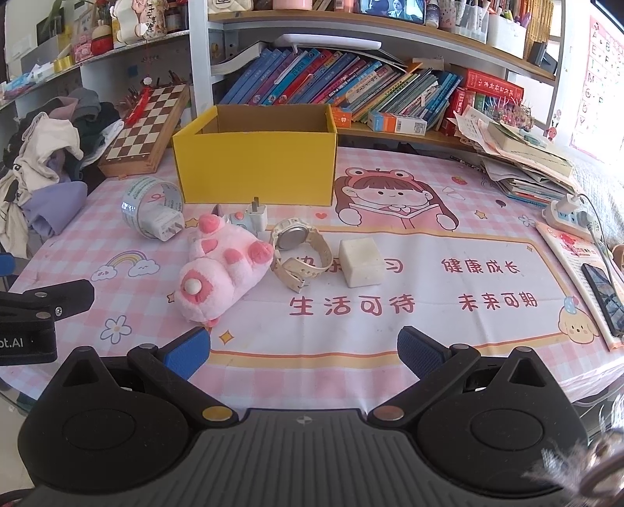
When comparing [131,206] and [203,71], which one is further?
[203,71]

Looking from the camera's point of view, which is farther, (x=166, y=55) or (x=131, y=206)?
(x=166, y=55)

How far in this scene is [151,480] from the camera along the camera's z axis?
0.111 ft

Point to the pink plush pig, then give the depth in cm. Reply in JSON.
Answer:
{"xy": [222, 269], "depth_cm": 25.7}

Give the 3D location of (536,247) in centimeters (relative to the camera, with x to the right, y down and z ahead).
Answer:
(41.2, -2.1, 38.9)

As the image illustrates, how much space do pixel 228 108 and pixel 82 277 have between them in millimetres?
424

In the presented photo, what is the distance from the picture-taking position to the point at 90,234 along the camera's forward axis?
38.9cm

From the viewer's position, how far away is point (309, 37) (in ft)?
1.517

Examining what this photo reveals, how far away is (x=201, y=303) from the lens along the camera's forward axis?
0.798 ft

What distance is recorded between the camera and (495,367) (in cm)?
7.5

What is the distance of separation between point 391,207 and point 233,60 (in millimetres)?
503

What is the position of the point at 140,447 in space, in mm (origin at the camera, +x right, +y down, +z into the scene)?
(-31, 36, 41)

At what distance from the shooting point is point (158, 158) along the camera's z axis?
0.548m

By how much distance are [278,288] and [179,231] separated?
0.183 m

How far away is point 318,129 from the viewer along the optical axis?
0.557 m

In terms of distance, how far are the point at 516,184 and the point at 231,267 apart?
60.6 centimetres

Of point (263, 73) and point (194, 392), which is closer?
point (194, 392)

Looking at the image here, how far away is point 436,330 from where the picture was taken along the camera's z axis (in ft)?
0.907
